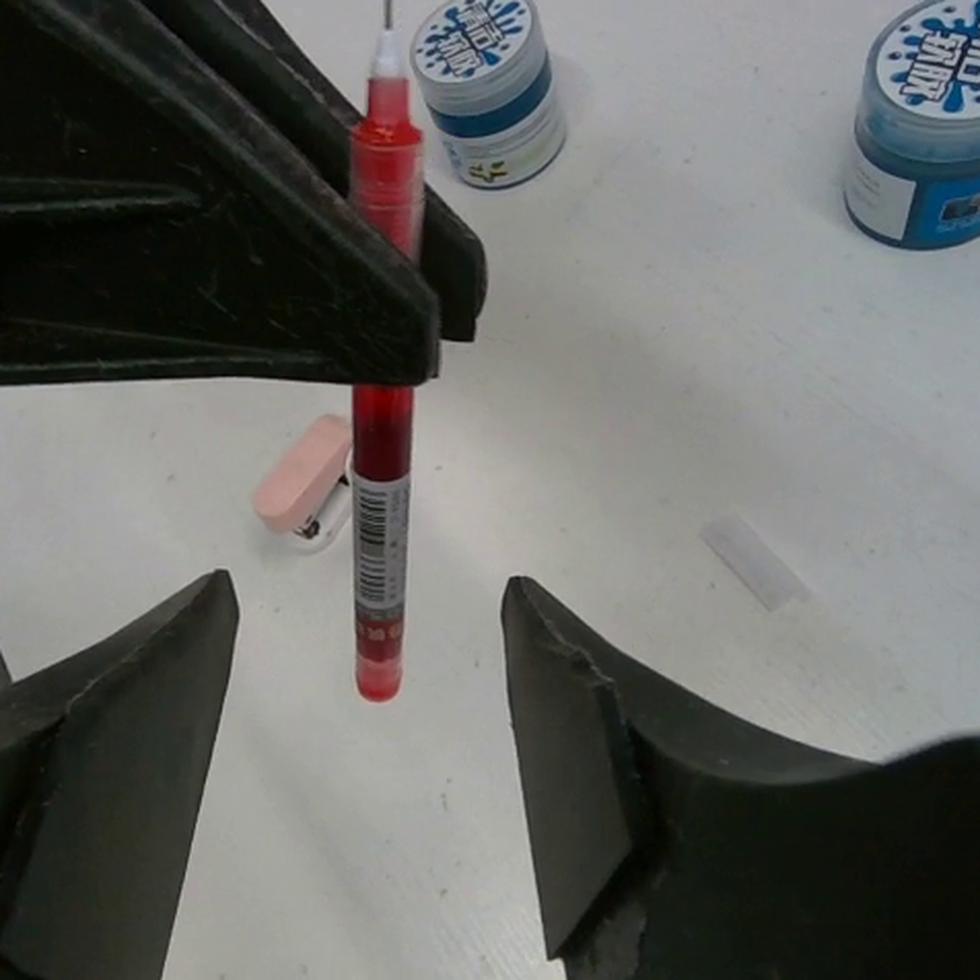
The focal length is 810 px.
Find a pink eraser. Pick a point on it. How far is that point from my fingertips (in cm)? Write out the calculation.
Where the fingertips would meet: at (367, 596), depth: about 14.9 cm
Pink eraser: at (293, 493), depth: about 36.0 cm
Forward = object depth - fingertip depth = 36.0 - 14.9 = 21.1 cm
Right of the fingertips: about -4.2 cm
Down from the fingertips: about -2.2 cm
Total distance = sqrt(forward^2 + right^2 + down^2) = sqrt(21.1^2 + (-4.2)^2 + (-2.2)^2) = 21.6 cm
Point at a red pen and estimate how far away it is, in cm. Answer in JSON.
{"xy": [386, 138], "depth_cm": 9.7}
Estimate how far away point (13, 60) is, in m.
0.097
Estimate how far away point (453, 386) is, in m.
0.397
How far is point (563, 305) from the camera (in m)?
0.391
